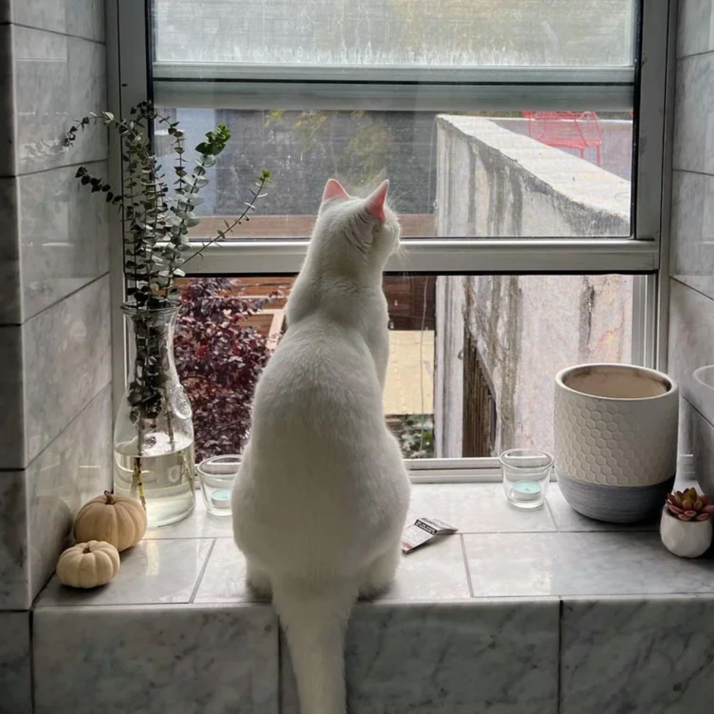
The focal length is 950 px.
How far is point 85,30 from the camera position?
1.53 metres

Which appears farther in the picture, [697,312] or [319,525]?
[697,312]

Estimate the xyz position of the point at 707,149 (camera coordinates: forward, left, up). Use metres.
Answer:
(1.54, -0.57, 0.34)

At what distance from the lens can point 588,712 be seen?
56.1 inches

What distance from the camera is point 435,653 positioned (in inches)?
55.0

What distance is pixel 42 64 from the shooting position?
1.33m

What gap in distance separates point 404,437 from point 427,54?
2.33 feet

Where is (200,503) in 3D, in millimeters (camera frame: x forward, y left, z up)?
(1751, 287, -270)

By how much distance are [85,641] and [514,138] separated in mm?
1109

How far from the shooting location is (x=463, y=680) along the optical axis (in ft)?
4.63

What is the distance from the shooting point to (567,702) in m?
1.42

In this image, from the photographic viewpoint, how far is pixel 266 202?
1735 mm

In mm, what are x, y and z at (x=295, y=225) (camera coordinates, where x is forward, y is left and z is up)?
(1740, 113, 241)

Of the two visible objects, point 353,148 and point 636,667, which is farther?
point 353,148

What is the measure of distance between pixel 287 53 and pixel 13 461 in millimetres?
856

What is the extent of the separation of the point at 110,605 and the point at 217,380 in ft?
1.72

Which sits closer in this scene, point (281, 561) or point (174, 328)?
point (281, 561)

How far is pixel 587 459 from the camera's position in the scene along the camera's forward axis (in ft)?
5.20

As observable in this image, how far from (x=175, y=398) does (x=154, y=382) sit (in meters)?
0.05

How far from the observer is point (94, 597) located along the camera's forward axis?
55.1 inches

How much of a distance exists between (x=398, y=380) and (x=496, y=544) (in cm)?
39
